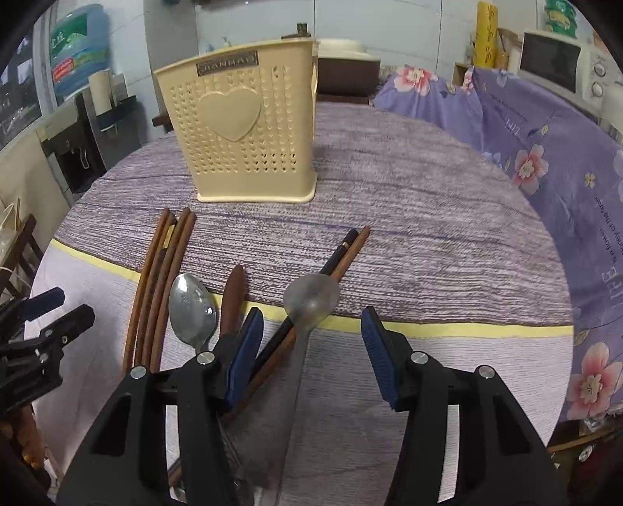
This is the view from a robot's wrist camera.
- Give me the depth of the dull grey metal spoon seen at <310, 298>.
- The depth is 14.8 cm.
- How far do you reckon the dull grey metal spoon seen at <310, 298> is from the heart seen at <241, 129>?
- That's roughly 14.6 cm.
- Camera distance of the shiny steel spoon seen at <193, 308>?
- About 14.5 cm from the camera.
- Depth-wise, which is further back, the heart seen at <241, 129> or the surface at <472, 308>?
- The heart seen at <241, 129>, by depth.
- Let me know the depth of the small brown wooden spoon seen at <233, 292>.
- The camera is 15.7 cm from the small brown wooden spoon seen at <233, 292>.
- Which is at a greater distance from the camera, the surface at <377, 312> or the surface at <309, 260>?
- Farther: the surface at <309, 260>
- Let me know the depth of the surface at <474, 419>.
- 4.7 cm.
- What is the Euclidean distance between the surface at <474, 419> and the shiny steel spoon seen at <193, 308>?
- Around 16.4 cm, point to point.
